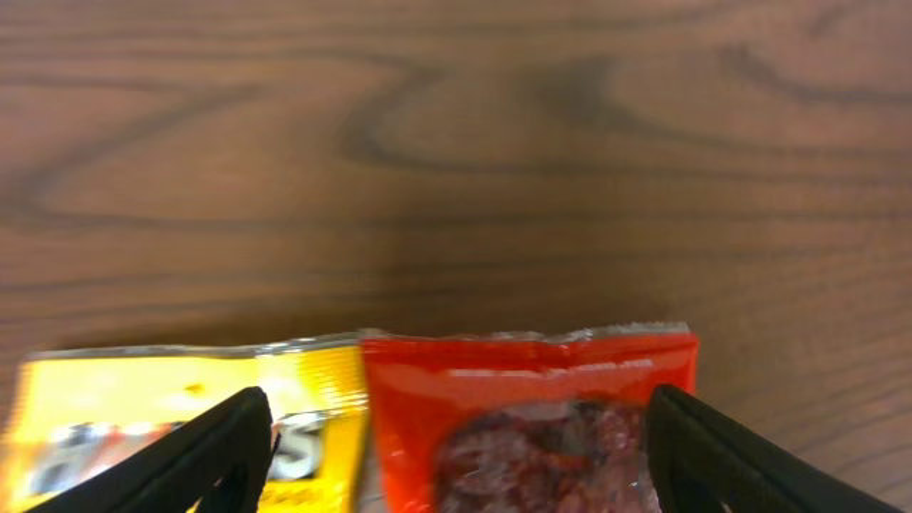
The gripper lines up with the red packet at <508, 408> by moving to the right.
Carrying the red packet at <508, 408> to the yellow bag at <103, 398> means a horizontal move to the left in the frame.
